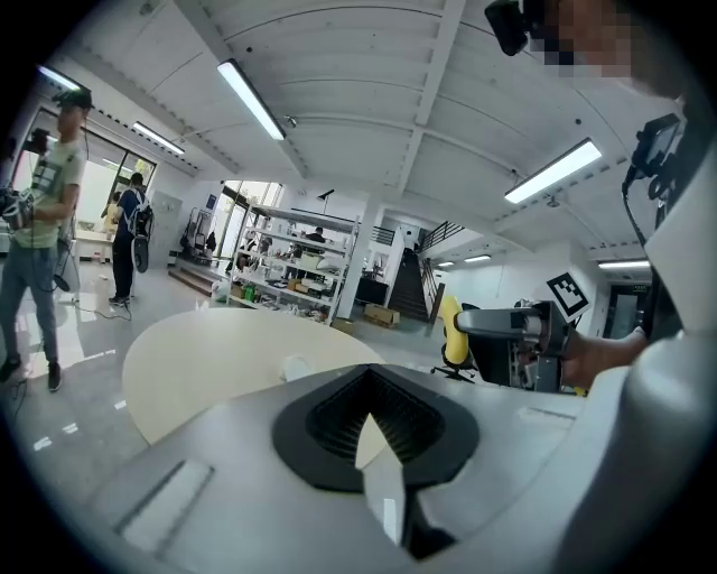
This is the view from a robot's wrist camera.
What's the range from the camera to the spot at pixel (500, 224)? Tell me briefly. Looks like 8.6 feet.
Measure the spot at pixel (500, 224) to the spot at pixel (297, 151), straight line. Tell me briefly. Around 13.0 feet, point to point.
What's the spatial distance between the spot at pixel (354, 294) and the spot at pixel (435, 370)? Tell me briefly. approx 6.1 feet
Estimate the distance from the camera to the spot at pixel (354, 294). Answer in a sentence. It's roughly 10.1 feet from the lens.
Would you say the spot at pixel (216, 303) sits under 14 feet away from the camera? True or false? true
